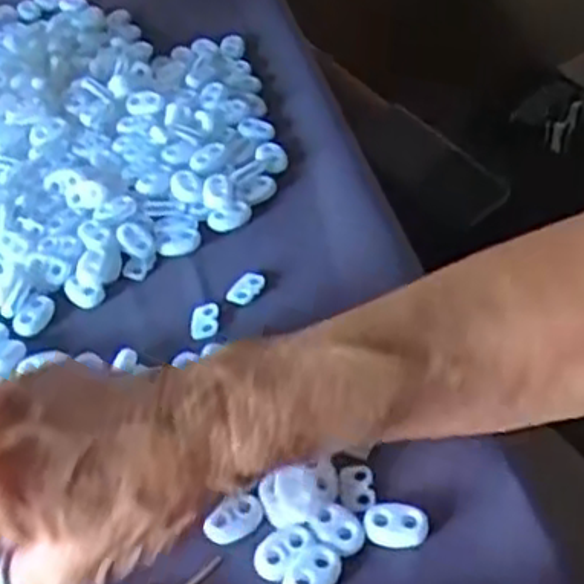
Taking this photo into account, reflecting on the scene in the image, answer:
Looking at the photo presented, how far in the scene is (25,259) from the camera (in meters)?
0.440

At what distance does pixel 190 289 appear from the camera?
0.435 metres

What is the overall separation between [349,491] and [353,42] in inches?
36.40

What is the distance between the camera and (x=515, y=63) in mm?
1196

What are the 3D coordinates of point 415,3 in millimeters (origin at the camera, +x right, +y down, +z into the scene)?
(152, -355, 1137)

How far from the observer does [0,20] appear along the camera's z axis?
0.611m

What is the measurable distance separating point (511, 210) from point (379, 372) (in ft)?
1.255

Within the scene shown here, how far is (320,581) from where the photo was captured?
12.90 inches

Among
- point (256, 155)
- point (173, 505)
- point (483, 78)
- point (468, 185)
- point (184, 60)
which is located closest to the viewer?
point (173, 505)

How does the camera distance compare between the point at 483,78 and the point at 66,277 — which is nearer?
the point at 66,277

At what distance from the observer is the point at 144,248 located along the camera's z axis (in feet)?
1.464

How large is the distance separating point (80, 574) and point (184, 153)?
0.260 m

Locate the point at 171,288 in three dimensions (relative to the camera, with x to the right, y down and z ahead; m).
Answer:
(-0.057, -0.002, 0.438)

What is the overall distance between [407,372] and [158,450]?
8.0 cm

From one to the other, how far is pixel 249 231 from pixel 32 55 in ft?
0.652

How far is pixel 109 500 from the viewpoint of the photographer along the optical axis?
26.6 cm

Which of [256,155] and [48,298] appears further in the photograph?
[256,155]

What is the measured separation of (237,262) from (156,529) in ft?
0.620

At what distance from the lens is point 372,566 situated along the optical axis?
33.4 centimetres

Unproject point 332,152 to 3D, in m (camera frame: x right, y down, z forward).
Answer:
(0.022, -0.075, 0.497)

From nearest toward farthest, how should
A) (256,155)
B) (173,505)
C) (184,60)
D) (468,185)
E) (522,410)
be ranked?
(173,505) < (522,410) < (256,155) < (184,60) < (468,185)

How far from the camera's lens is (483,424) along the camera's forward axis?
328 mm

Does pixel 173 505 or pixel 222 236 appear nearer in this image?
pixel 173 505
